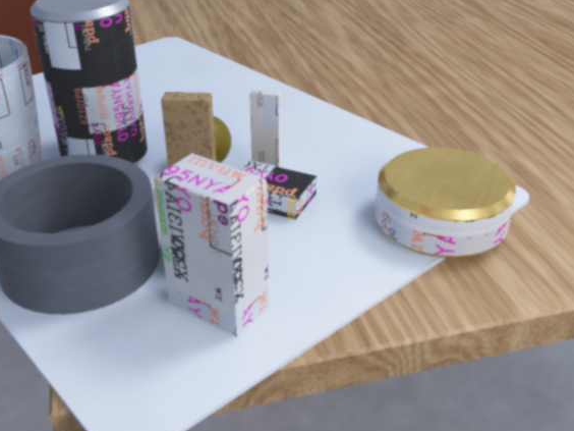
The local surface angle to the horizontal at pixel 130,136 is 90 degrees.
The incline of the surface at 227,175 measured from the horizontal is 0 degrees.
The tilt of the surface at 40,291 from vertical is 0 degrees.
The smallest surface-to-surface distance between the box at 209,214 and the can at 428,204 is 10 cm.
